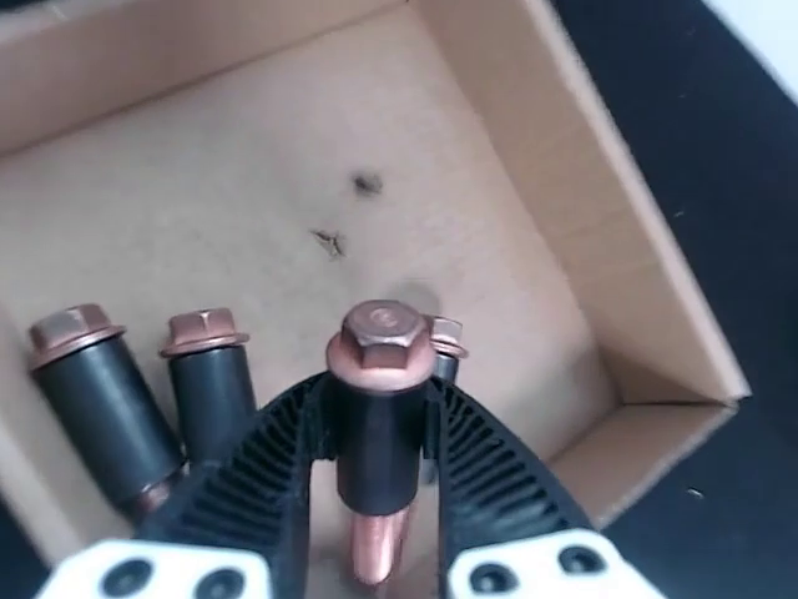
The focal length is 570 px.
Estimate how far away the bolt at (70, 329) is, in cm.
14.2
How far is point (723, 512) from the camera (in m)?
0.20
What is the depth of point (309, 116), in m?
0.17
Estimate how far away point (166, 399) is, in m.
0.15
